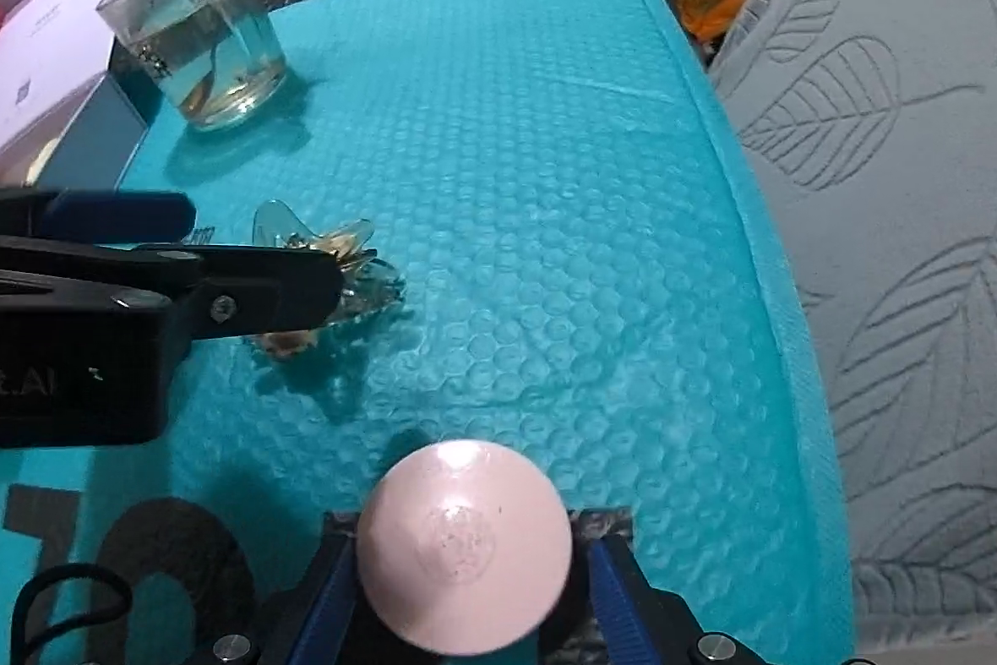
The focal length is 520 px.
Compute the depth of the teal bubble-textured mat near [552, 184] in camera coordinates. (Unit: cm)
17.3 cm
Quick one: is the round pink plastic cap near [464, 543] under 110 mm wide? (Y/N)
Y
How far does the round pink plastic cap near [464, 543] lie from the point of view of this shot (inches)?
4.4 in
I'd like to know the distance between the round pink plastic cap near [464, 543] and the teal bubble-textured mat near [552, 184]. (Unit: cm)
12.9 cm
